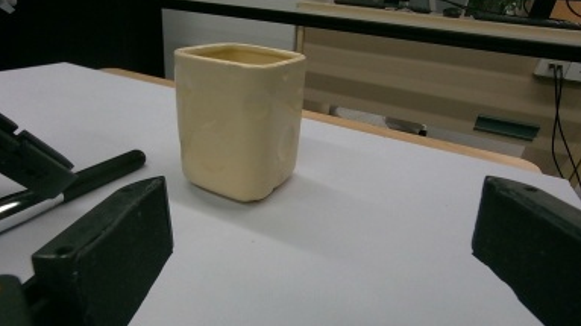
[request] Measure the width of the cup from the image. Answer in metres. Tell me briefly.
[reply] Something like 0.095m.
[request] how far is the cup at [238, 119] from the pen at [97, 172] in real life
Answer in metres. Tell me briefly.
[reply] It comes to 0.132m.
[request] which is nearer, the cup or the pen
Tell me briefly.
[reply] The cup is closest.
